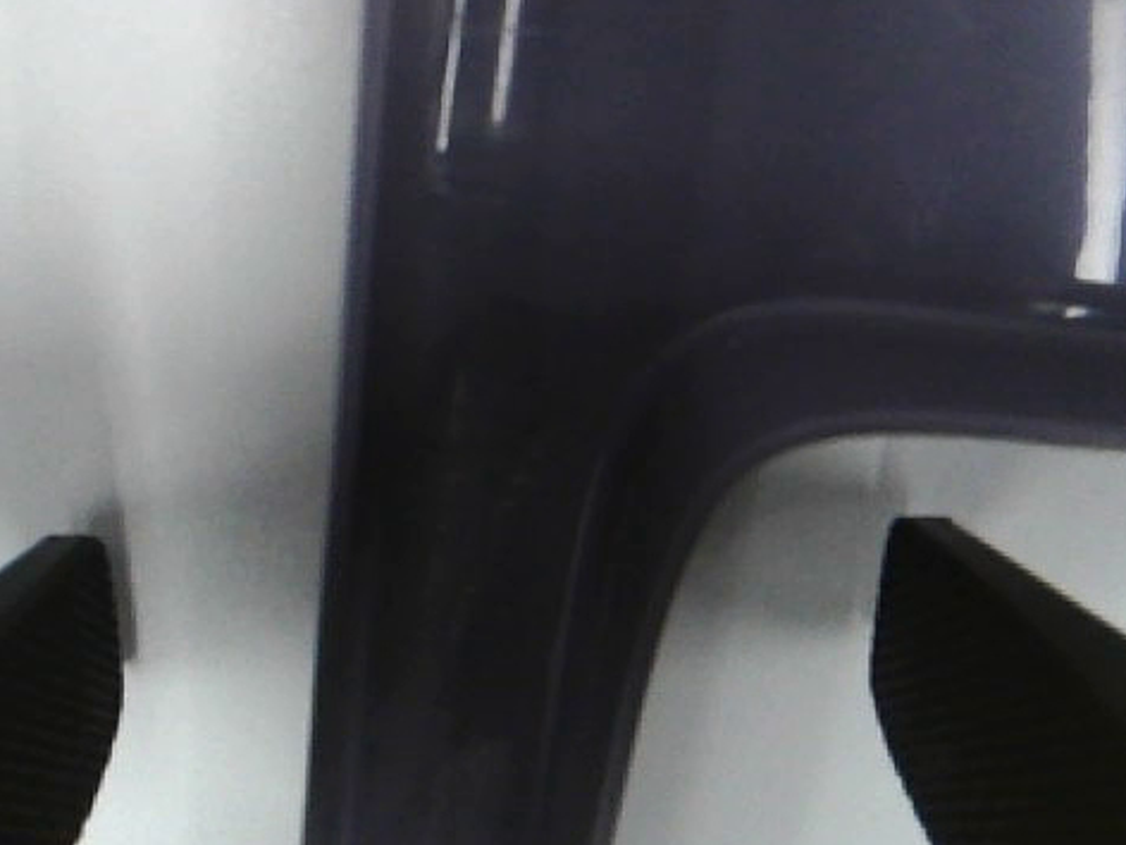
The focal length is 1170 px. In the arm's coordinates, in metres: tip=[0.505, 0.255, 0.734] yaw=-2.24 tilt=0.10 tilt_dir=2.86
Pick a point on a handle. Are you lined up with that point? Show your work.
Handle: at (473, 617)
Going straight down, the gripper lands at: (488, 603)
Offset right in the image ~ -0.002 m
Offset up in the image ~ -0.001 m
Image right, in the arm's axes = (cos(yaw), sin(yaw)) = (cos(-2.24), sin(-2.24)) = (-0.620, -0.784)
Image up, in the arm's axes = (-sin(yaw), cos(yaw)) = (0.784, -0.620)
Move = offset right * image right + offset up * image up = -0.002 * (-0.620, -0.784) + (-0.001) * (0.784, -0.620) = (0.000, 0.002) m
Goal = tip + move = (0.505, 0.255) + (0.000, 0.002) = (0.505, 0.257) m
Length of the move = sqrt(0.000**2 + 0.002**2) = 0.002 m
Lined up (within 0.02 m)? 0.002 < 0.02, so yes
